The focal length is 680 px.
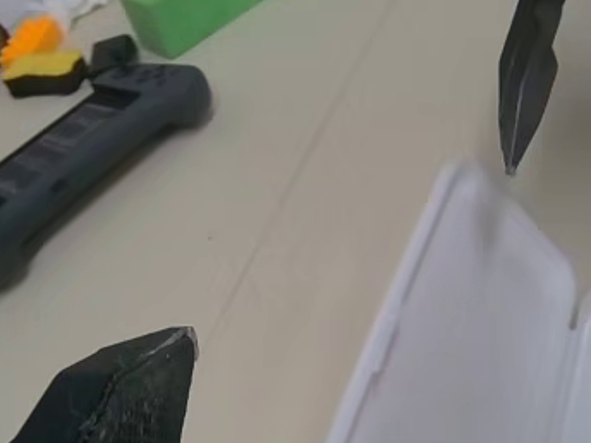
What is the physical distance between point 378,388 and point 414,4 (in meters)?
0.41

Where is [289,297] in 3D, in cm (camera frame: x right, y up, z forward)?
(-0.3, -4.0, 35.4)

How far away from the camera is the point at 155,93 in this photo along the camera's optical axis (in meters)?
0.48

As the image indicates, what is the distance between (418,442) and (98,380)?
0.522 ft

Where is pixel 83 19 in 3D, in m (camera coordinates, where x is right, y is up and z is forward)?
(-0.204, 0.195, 0.706)

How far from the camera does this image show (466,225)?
26.1cm

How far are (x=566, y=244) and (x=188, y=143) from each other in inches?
10.79

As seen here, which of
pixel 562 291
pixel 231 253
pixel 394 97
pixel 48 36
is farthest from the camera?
pixel 48 36

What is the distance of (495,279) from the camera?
26.4cm

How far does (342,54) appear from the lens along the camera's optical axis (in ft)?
1.70

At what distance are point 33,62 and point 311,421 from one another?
46.2cm

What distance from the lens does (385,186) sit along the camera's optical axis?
394 mm

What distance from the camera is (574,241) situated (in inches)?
12.67

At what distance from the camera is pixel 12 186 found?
453mm

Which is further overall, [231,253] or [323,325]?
[231,253]

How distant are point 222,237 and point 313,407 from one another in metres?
0.14

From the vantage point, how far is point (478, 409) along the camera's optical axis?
0.24 m

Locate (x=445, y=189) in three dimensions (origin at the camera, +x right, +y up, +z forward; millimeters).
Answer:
(57, 12, 254)

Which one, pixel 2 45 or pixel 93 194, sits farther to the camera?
pixel 2 45

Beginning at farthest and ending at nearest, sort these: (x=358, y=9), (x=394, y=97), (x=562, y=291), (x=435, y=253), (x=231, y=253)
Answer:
(x=358, y=9), (x=394, y=97), (x=231, y=253), (x=562, y=291), (x=435, y=253)

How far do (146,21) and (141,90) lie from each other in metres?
0.12

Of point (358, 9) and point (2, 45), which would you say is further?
point (2, 45)

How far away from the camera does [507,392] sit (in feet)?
0.83
